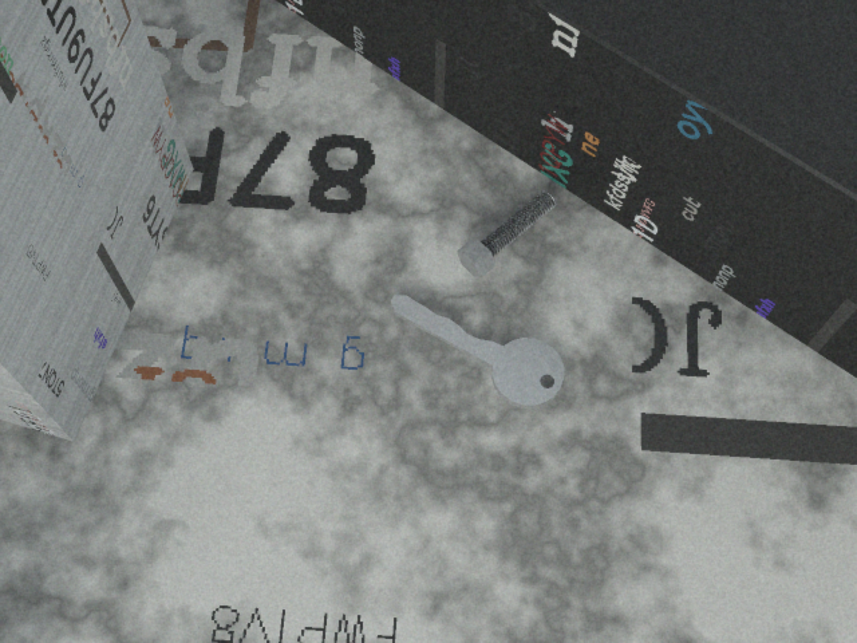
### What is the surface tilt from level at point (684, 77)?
0 deg.

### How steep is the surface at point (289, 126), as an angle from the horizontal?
0 deg.

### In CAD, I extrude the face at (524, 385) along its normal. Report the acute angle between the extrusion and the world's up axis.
0 deg.

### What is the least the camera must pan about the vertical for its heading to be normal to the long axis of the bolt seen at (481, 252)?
42 deg.

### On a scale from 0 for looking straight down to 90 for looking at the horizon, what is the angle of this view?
23 deg.

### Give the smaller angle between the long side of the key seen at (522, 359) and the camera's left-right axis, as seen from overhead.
22 deg.

